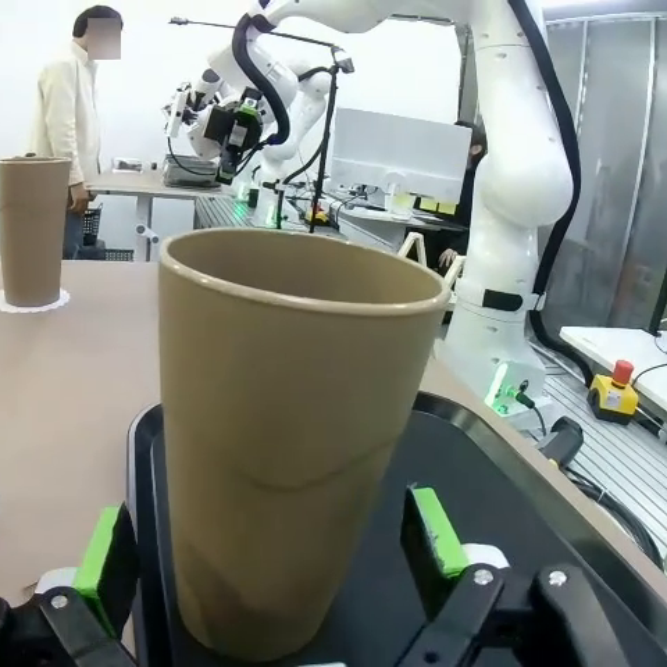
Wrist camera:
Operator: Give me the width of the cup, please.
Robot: That'd be about 6.8 cm.
